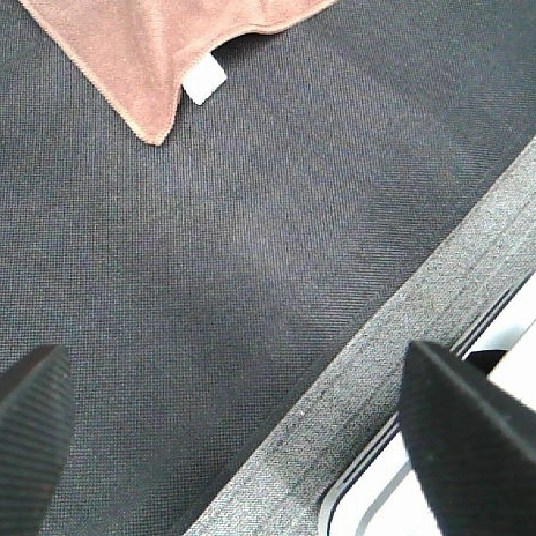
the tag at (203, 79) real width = 0.029 m
